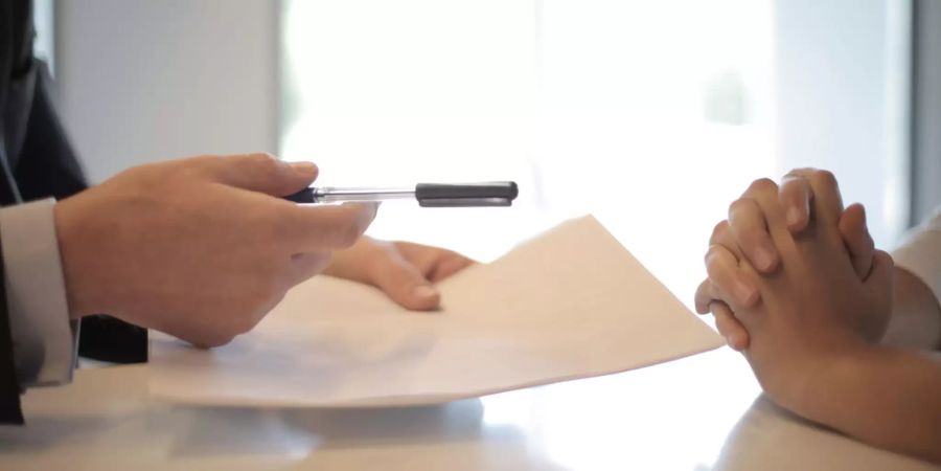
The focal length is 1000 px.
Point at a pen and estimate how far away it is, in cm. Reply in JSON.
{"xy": [418, 194], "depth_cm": 53.1}
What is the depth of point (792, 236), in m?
0.501
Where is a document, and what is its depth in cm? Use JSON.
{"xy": [455, 342], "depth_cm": 51.4}
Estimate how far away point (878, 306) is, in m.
0.510
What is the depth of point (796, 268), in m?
0.497
